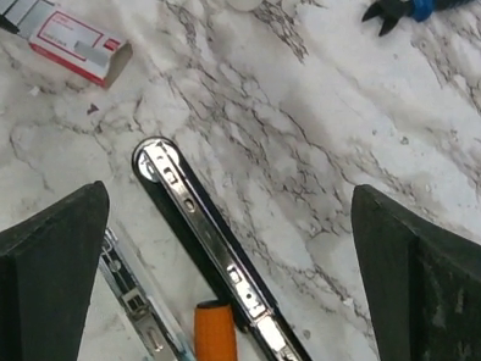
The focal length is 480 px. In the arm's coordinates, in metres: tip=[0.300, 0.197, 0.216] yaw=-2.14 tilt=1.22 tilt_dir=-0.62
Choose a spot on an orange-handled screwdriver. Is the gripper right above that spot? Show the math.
Orange-handled screwdriver: at (213, 320)
Going straight down, the gripper lands at: (204, 256)
Gap right in the image ≈ 0.006 m
Gap up in the image ≈ -0.040 m
Image right, in the arm's axes = (cos(yaw), sin(yaw)) = (cos(-2.14), sin(-2.14)) = (-0.539, -0.842)
Image up, in the arm's axes = (-sin(yaw), cos(yaw)) = (0.842, -0.539)
Move = gap right × image right + gap up × image up = 0.006 × (-0.539, -0.842) + (-0.040) × (0.842, -0.539) = (-0.037, 0.017) m
Goal = tip + move = (0.300, 0.197) + (-0.037, 0.017) = (0.263, 0.214) m
Length of the move = √((-0.037)² + 0.017²) = 0.041 m
Lined up (within 0.02 m)? 0.041 ≥ 0.02, so no
